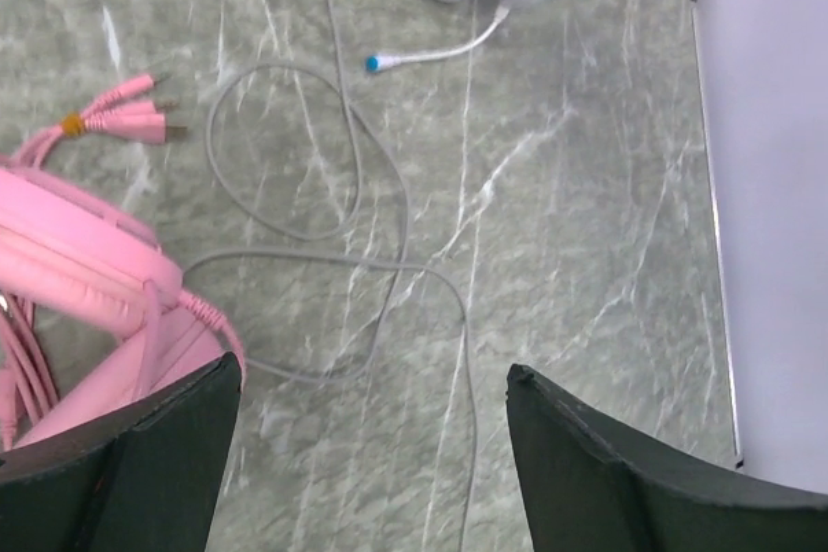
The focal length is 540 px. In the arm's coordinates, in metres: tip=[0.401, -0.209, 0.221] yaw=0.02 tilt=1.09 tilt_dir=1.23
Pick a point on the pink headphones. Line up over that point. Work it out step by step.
Pink headphones: at (41, 243)
Going straight down, the gripper lands at: (193, 365)
Gap right in the picture: about -0.080 m
Gap up in the picture: about 0.044 m
Picture right, in the arm's axes = (cos(yaw), sin(yaw)) = (cos(0.02), sin(0.02)) = (1.000, 0.020)
Picture up, in the arm's axes = (-sin(yaw), cos(yaw)) = (-0.020, 1.000)
Move = gap right * picture right + gap up * picture up = -0.080 * (1.000, 0.020) + 0.044 * (-0.020, 1.000) = (-0.081, 0.042) m
Target = tip + move = (0.401, -0.209) + (-0.081, 0.042) = (0.320, -0.167) m
Distance to move = sqrt((-0.081)^2 + 0.042^2) = 0.091 m
Already lined up (within 0.02 m)? 0.091 >= 0.02, so no
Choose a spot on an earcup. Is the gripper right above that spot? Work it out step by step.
Earcup: at (187, 346)
Going straight down, the gripper lands at: (193, 365)
Gap right in the picture: about -0.025 m
Gap up in the picture: about 0.009 m
Picture right, in the arm's axes = (cos(yaw), sin(yaw)) = (cos(0.02), sin(0.02)) = (1.000, 0.020)
Picture up, in the arm's axes = (-sin(yaw), cos(yaw)) = (-0.020, 1.000)
Move = gap right * picture right + gap up * picture up = -0.025 * (1.000, 0.020) + 0.009 * (-0.020, 1.000) = (-0.025, 0.008) m
Target = tip + move = (0.401, -0.209) + (-0.025, 0.008) = (0.376, -0.201) m
Distance to move = sqrt((-0.025)^2 + 0.008^2) = 0.026 m
Lined up (within 0.02 m)? 0.026 >= 0.02, so no
